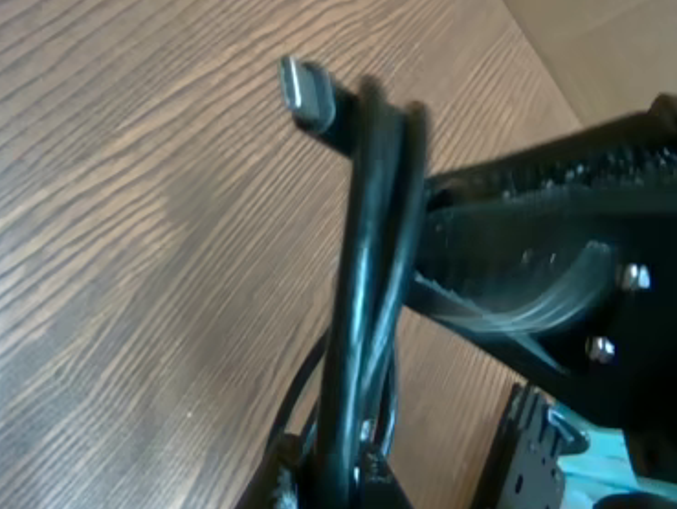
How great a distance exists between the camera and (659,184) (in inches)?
4.89

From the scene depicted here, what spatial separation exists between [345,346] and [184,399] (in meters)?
0.27

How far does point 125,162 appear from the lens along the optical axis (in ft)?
1.13

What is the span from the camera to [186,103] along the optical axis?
1.249 feet

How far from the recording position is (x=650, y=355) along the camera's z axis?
13.4cm

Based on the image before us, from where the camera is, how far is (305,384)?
0.38 m

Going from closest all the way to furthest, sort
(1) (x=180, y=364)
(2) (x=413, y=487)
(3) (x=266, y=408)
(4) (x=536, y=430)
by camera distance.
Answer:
1. (1) (x=180, y=364)
2. (3) (x=266, y=408)
3. (2) (x=413, y=487)
4. (4) (x=536, y=430)

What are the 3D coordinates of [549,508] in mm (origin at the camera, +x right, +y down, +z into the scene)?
(175, 211, 493)

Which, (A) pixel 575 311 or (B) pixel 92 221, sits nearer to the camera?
(A) pixel 575 311

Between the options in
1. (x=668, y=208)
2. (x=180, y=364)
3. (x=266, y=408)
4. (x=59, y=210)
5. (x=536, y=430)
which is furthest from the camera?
(x=536, y=430)

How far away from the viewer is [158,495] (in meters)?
0.31

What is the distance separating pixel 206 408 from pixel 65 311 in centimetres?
9.3

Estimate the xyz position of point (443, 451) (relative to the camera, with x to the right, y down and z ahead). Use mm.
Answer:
(78, 148, 448)

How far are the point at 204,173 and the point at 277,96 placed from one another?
9.5cm

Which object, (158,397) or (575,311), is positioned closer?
(575,311)

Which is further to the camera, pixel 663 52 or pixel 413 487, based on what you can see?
pixel 663 52

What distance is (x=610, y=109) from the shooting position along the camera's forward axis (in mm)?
739

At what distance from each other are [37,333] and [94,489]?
0.08 meters

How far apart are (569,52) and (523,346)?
0.68 meters

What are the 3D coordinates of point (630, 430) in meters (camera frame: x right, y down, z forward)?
(0.071, 0.043, 0.145)

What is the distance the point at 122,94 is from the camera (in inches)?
13.91

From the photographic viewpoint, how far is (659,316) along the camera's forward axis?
0.422 feet

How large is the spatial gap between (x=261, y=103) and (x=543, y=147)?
30.4 cm
